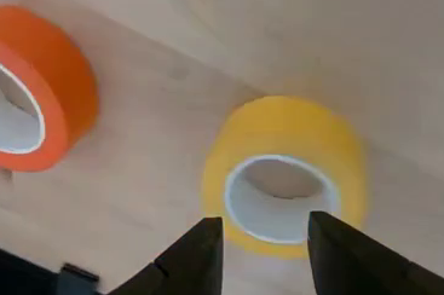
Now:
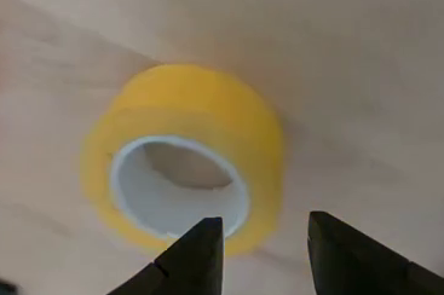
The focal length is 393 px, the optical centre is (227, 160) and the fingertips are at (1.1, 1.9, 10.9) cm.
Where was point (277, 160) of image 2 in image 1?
[362, 175]
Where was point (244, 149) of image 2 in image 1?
[336, 165]
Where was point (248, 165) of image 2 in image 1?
[340, 179]
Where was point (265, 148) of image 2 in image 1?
[352, 164]
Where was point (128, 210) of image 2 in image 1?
[236, 218]
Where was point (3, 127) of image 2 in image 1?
[128, 145]
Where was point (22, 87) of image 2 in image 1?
[149, 112]
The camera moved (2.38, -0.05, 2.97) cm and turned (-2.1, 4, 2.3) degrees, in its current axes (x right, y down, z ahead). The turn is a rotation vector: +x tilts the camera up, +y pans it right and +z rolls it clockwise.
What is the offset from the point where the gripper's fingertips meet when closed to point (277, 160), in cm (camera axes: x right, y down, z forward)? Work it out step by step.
Match in image 1: (362, 175)
Lens distortion: small
With the camera's turn undone = (362, 175) rotated by (2.1, -4, -2.3) degrees = (332, 156)
Parallax in x = 332 - 277 = 55 px
Pixels from centre = 332 - 227 = 105 px
Depth = (focal length × move right - pixels from centre × move ahead) / parallax = (393 × 2.38 - 105 × 2.97) / 55 = (935.34 - 311.85) / 55 = 623.49 / 55 = 11.3 cm
Right of the camera = (x - centre x) × depth / focal length = (277 - 227) × 11.3 / 393 = 1.4 cm
Down from the camera = (y - centre y) × depth / focal length = (160 - 160) × 11.3 / 393 = 0.0 cm
Offset = (right, down, depth) - fingertips = (1.4, 0.0, 11.3) - (1.1, 1.9, 10.9) = (0.3, -1.9, 0.4) cm
Between the fingers? maybe
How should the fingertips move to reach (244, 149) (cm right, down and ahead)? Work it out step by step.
Match in image 1: (336, 165)
Lens distortion: small
With the camera's turn undone = (336, 165) rotated by (2.1, -4, -2.3) degrees = (307, 147)
Parallax in x = 307 - 244 = 63 px
Pixels from centre = 307 - 227 = 80 px
Depth = (focal length × move right - pixels from centre × move ahead) / parallax = (393 × 2.38 - 80 × 2.97) / 63 = (935.34 - 237.6) / 63 = 697.74 / 63 = 11.1 cm
Right of the camera = (x - centre x) × depth / focal length = (244 - 227) × 11.1 / 393 = 0.5 cm
Down from the camera = (y - centre y) × depth / focal length = (149 - 160) × 11.1 / 393 = -0.3 cm
Offset = (right, down, depth) - fingertips = (0.5, -0.3, 11.1) - (1.1, 1.9, 10.9) = (-0.6, -2.2, 0.2) cm
Between the fingers? no
